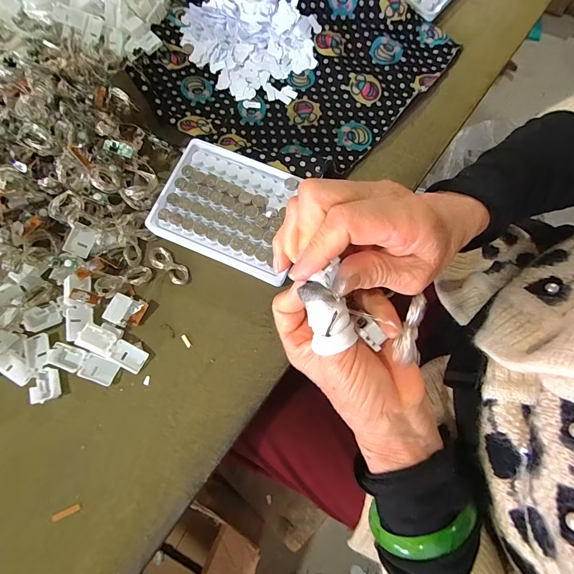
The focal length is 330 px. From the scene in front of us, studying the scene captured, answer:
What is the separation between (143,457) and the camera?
265 millimetres

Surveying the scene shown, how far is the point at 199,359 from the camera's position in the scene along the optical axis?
28.1cm

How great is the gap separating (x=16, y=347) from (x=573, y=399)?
393mm

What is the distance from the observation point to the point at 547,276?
24.0 cm

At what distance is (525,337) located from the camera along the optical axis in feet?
0.713

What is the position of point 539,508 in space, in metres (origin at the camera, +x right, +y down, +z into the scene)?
(0.134, 0.118, 0.176)

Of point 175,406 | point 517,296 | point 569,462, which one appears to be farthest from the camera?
point 175,406

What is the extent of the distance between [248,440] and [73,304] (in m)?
0.200

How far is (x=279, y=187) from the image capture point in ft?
0.963

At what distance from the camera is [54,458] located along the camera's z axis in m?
0.270

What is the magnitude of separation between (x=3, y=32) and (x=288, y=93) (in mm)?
305

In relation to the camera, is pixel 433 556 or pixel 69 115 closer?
pixel 433 556

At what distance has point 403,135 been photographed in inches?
12.97

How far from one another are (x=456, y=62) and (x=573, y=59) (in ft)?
4.484

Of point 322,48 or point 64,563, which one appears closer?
point 64,563

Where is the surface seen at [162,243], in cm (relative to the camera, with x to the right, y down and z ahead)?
(-11.3, -4.0, 30.2)

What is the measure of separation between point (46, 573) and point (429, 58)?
565 mm

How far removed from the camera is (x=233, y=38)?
339mm

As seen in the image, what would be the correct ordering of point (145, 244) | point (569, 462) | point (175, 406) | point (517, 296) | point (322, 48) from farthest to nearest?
1. point (322, 48)
2. point (145, 244)
3. point (175, 406)
4. point (517, 296)
5. point (569, 462)

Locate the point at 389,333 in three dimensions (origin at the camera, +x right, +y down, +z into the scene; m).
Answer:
(0.065, 0.030, 0.209)

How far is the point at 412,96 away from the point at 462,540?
367 mm

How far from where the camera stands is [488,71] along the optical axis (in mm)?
342

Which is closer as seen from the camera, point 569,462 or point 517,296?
point 569,462
